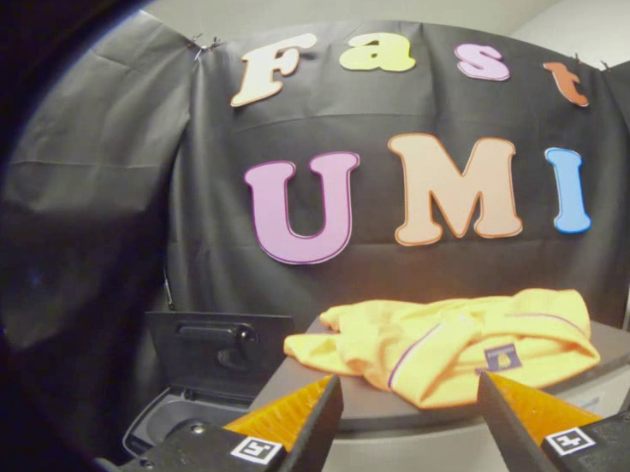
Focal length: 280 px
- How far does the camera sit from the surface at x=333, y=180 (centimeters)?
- I'd estimate 65.5 centimeters.
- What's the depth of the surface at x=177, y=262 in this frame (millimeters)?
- About 689 millimeters from the camera.
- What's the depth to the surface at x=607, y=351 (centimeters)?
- I'd say 12.2 centimeters.
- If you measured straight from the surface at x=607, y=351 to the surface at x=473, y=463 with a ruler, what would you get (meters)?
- 0.171 meters
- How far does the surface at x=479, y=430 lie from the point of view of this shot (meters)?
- Depth: 0.126 meters.
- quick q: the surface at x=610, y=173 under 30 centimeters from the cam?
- no
